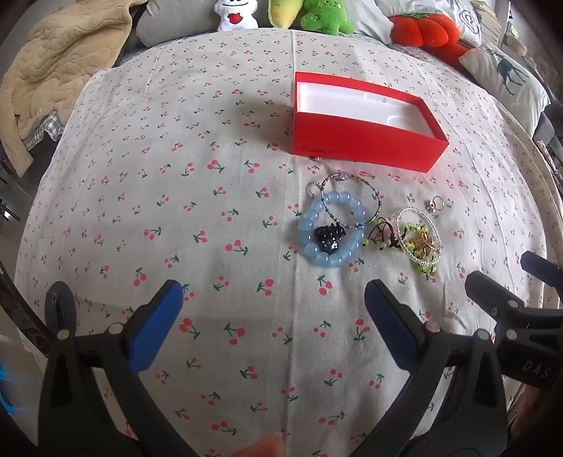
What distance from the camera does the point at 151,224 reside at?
0.181 m

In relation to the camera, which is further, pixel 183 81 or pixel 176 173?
pixel 183 81

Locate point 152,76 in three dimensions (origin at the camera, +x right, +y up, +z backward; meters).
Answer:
(-0.251, 0.306, -0.328)

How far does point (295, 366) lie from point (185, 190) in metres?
0.179

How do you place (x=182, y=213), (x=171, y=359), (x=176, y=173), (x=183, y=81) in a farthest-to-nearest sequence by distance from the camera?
(x=183, y=81) > (x=176, y=173) > (x=182, y=213) > (x=171, y=359)

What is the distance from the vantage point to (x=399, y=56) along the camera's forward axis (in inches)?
13.12

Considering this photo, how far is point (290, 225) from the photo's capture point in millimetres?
183

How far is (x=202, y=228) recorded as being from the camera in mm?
180

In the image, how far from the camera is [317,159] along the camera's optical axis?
0.728 ft

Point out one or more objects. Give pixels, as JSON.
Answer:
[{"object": "thin dark seed-bead bangle", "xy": [352, 202]}]

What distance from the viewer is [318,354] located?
0.422 ft

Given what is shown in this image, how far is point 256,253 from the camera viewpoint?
171 millimetres

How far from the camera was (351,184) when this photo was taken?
20.6cm

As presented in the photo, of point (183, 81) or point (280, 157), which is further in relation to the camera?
point (183, 81)

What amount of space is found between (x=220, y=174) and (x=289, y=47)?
1.084 feet

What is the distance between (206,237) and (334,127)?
0.153 m

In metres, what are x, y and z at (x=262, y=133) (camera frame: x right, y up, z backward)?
(-0.011, 0.101, -0.235)

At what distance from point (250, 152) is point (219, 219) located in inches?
3.28
